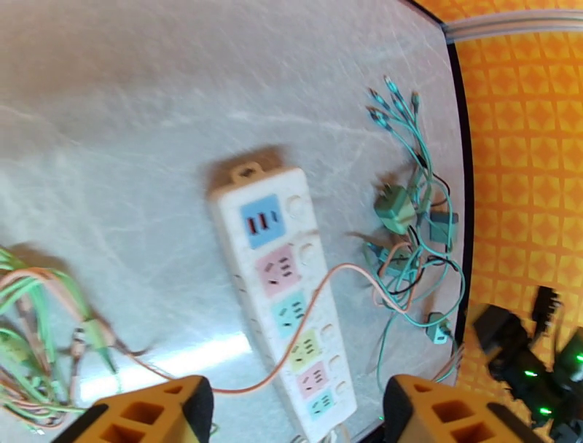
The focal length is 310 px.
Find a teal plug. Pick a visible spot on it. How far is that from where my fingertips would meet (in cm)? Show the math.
Where the fingertips would meet: pixel (300, 385), depth ~ 9.0 cm
Teal plug: pixel (393, 206), depth ~ 33.2 cm
Forward = object depth - fingertip depth = 33.2 - 9.0 = 24.2 cm
Right of the fingertips ~ 11.1 cm
Down from the fingertips ~ -8.0 cm
Straight-line distance = sqrt(forward**2 + right**2 + down**2) = sqrt(24.2**2 + 11.1**2 + (-8.0)**2) = 27.8 cm
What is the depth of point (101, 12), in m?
0.149
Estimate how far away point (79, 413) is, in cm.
17.2
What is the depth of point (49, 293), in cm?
16.2
